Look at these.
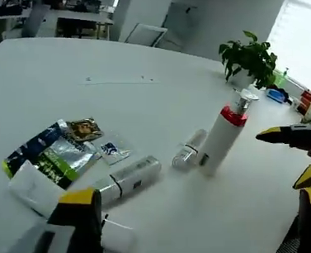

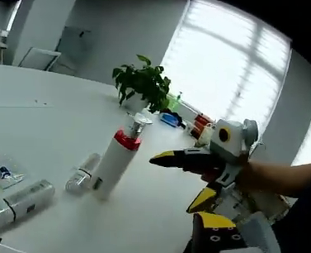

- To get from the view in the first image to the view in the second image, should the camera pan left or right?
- right
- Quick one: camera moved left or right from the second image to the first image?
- left
